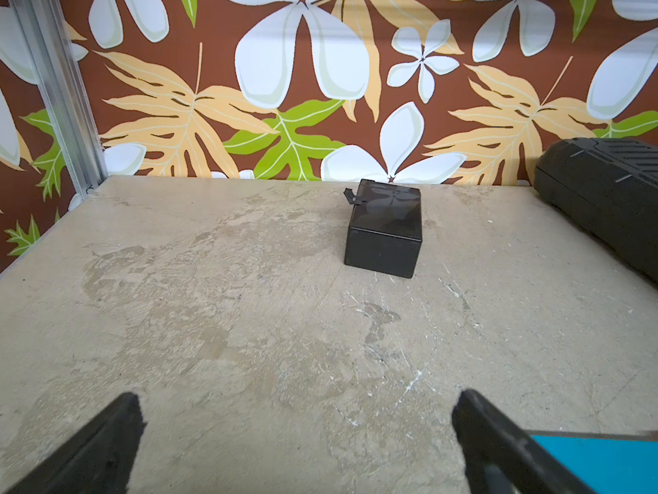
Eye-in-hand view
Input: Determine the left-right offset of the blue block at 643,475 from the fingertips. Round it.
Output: The left/right gap between the gripper fingers and the blue block at 643,475 measures 7 in right.
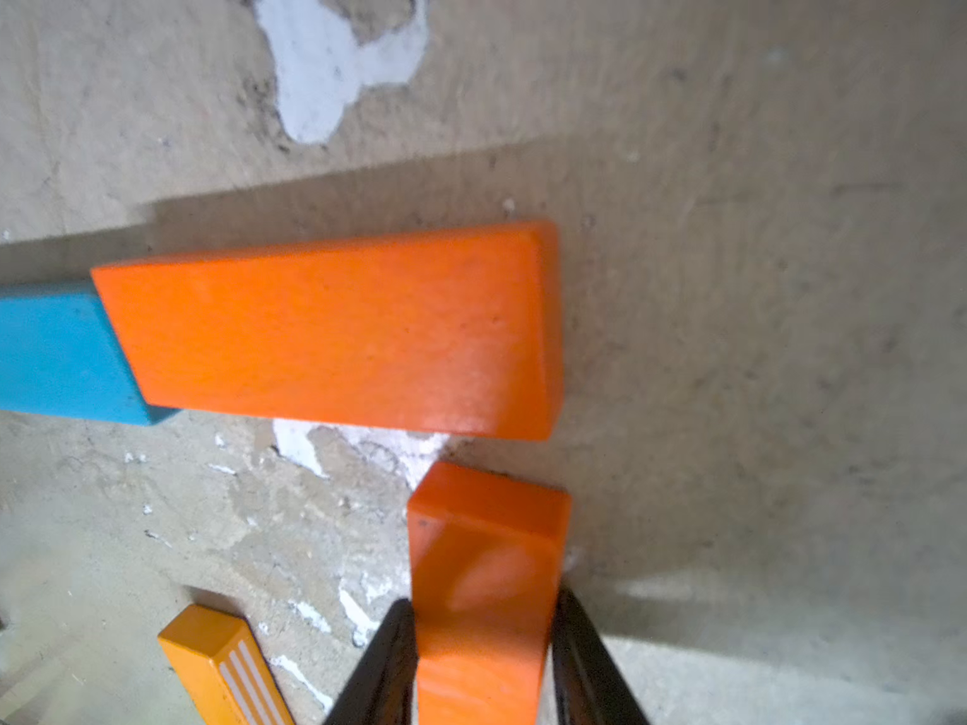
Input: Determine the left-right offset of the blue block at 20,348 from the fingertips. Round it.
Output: The left/right gap between the gripper fingers and the blue block at 20,348 measures 4 in left.
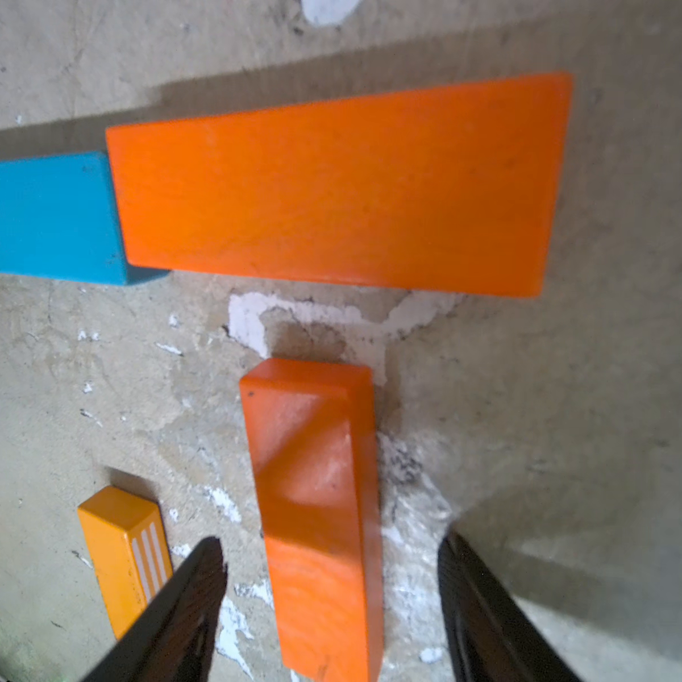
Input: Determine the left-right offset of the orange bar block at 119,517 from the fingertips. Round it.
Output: The left/right gap between the gripper fingers and the orange bar block at 119,517 measures 3 in left.
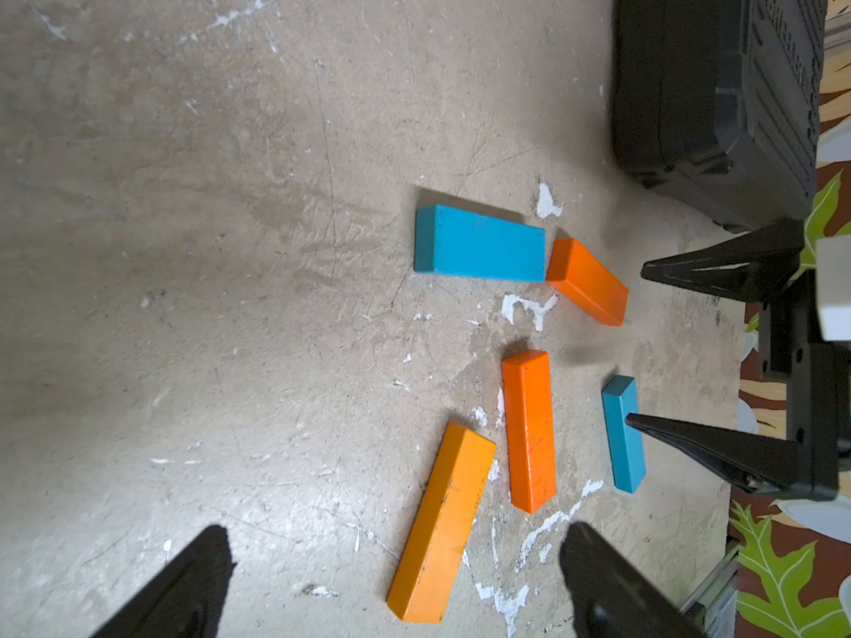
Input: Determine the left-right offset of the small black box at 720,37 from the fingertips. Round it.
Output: The left/right gap between the gripper fingers and the small black box at 720,37 measures 8 in right.
